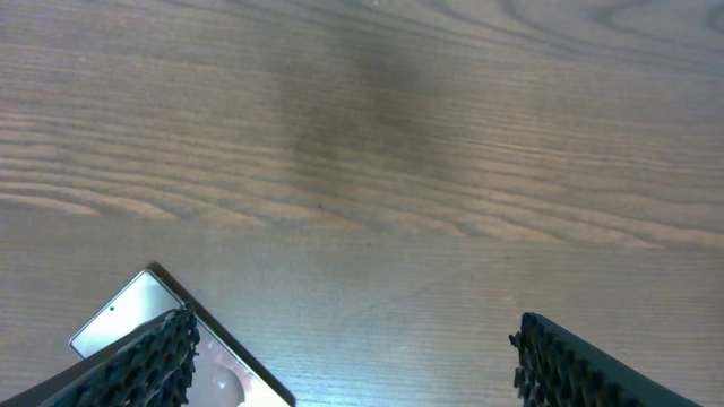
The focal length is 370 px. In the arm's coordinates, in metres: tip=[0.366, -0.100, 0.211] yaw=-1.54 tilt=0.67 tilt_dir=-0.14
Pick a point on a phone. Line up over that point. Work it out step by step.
Phone: pixel (234, 383)
Spot straight below the gripper: (327, 297)
Gap right in the picture: about -0.069 m
Gap up in the picture: about -0.065 m
Picture right, in the arm's axes = (cos(yaw), sin(yaw)) = (cos(-1.54), sin(-1.54)) = (0.031, -1.000)
Picture up, in the arm's axes = (-sin(yaw), cos(yaw)) = (1.000, 0.031)
Move = gap right * picture right + gap up * picture up = -0.069 * (0.031, -1.000) + (-0.065) * (1.000, 0.031) = (-0.067, 0.067) m
Target = tip + move = (0.366, -0.100) + (-0.067, 0.067) = (0.299, -0.033) m
Distance to move = sqrt((-0.067)^2 + 0.067^2) = 0.095 m
Lined up before moving (within 0.02 m)? 0.095 >= 0.02, so no
